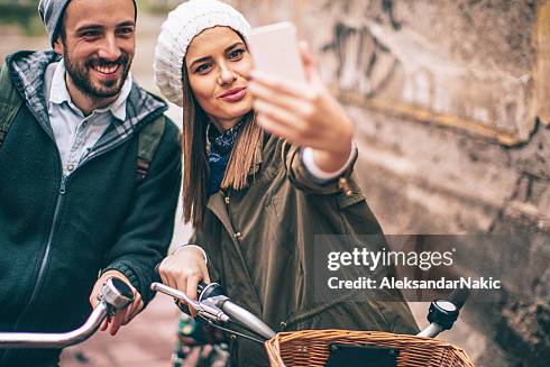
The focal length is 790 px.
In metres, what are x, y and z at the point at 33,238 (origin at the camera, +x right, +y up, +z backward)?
(-0.73, -0.17, -2.34)

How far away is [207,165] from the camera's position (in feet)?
7.72

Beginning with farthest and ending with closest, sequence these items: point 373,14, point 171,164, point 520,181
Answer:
point 373,14, point 520,181, point 171,164

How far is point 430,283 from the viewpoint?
14.3ft

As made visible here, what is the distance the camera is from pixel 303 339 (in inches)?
75.0

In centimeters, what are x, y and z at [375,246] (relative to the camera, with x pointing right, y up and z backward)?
(26, -16, -205)

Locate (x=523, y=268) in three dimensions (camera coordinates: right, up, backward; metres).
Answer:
(1.10, -0.38, -3.50)

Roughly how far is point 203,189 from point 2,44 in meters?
18.8

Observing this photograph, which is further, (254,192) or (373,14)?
(373,14)

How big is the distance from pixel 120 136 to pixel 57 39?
13.6 inches

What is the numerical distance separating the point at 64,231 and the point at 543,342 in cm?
210

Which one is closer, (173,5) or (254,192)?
(254,192)

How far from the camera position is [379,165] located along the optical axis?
17.1 feet

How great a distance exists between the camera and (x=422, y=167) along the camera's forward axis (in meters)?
4.59

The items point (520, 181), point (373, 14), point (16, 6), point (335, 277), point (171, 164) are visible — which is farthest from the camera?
point (16, 6)

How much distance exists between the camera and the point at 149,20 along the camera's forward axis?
21912 mm

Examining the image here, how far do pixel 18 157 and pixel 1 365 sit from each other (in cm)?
63

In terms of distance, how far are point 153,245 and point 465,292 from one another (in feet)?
3.11

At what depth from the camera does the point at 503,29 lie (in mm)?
3769

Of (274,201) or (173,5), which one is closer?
(274,201)

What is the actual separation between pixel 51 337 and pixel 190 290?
0.40 meters

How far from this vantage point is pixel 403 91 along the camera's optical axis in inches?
190

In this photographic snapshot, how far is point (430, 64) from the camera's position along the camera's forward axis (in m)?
4.49
